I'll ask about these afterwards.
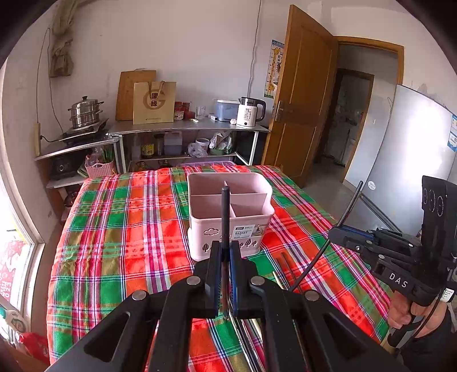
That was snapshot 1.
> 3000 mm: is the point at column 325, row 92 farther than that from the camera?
No.
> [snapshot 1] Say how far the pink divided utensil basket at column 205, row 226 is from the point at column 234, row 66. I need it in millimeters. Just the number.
1619
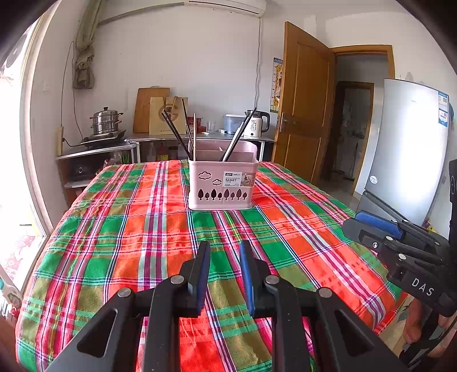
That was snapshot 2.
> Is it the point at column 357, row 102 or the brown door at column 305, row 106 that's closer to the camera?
brown door at column 305, row 106
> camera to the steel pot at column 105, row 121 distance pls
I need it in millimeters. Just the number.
1035
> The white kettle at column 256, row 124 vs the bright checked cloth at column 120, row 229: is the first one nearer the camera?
No.
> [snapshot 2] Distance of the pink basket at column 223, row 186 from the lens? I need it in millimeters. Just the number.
369
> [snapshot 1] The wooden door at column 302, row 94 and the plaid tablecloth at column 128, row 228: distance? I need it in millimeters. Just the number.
1605
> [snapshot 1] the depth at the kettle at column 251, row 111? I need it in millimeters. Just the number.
1159
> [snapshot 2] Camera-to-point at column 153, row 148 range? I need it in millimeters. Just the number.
1425
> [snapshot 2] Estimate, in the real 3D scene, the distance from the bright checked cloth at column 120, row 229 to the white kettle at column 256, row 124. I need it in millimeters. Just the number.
1282
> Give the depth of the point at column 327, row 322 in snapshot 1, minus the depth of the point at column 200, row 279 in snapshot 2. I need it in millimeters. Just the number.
-33
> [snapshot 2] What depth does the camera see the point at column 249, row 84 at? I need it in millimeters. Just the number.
1519
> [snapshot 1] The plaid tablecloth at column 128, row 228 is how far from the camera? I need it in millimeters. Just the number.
355
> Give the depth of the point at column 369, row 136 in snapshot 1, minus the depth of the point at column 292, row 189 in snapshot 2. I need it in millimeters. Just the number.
1367
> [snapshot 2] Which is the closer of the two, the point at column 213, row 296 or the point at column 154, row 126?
point at column 213, row 296
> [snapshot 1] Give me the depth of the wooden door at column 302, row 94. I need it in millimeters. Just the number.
1240
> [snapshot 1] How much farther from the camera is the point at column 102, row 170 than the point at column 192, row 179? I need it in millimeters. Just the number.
641
